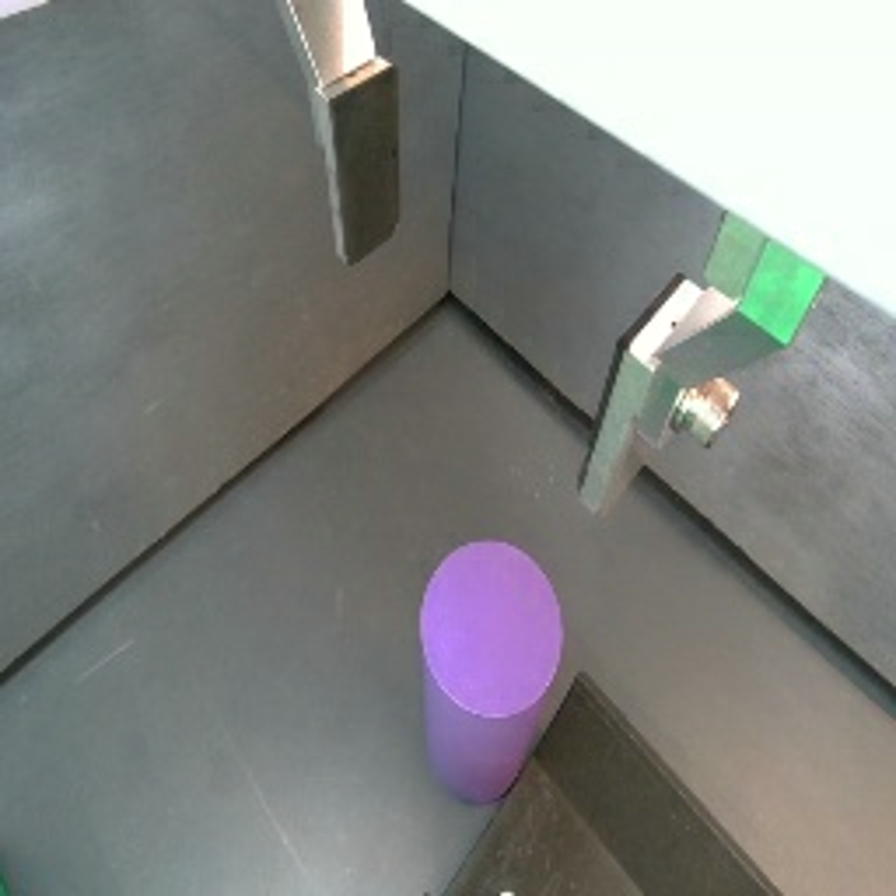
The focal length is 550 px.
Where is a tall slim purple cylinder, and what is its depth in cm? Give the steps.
Location: (491, 621)
Edges: (425, 672), (554, 672)
Size in pixels = 554 - 425 = 129 px
Actual size ≈ 4.4 cm
Distance = focal length * actual size / size in pixels = 550 * 4.4 / 129 = 18.8 cm
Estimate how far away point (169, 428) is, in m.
0.312
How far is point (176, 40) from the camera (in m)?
0.299
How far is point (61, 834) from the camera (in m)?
0.249
